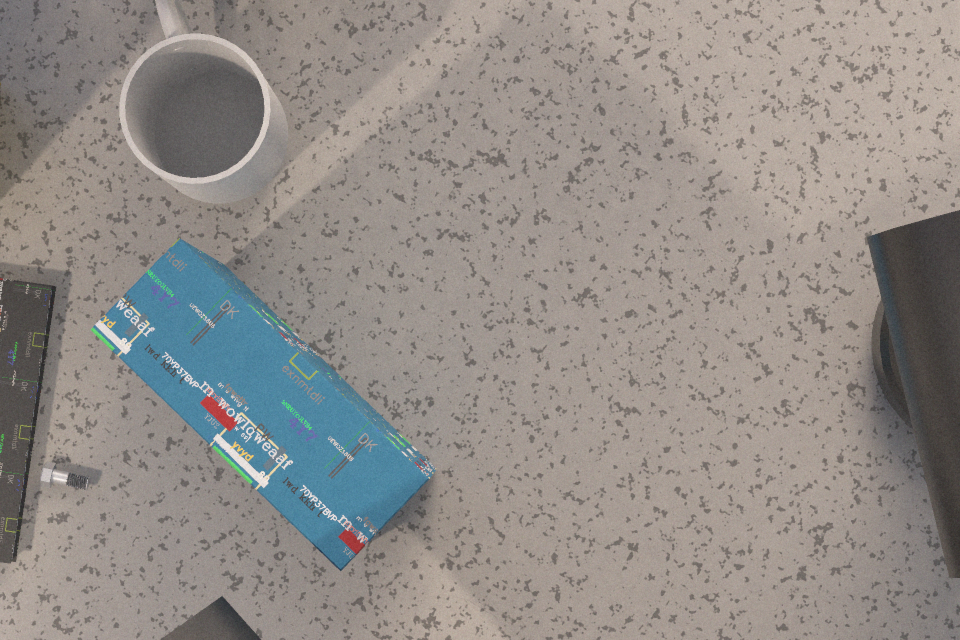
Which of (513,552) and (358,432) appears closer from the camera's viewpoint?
(358,432)

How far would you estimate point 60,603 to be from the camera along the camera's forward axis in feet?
4.198

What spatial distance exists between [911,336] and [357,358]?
2.191 ft

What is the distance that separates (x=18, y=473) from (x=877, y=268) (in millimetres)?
719

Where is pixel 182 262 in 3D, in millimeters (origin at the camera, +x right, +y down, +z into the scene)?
(-141, -27, 1091)

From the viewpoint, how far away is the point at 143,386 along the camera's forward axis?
128.4 cm

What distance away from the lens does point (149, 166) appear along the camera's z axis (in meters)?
1.177

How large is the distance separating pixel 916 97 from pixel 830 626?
29.9 cm

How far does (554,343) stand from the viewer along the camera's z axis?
128.6 centimetres

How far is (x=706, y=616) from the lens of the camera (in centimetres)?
127.9

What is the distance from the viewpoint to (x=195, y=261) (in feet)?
3.579

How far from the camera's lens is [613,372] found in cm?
128.5

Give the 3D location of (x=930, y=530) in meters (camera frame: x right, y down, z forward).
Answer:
(0.250, 0.117, 1.281)

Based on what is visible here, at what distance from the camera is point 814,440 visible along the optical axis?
4.211 ft

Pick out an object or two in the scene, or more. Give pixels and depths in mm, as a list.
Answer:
- box (264,401): 1088 mm
- bolt (62,477): 1272 mm

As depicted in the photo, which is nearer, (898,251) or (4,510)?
(898,251)

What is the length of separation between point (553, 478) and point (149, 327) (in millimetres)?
289

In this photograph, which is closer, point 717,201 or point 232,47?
point 232,47
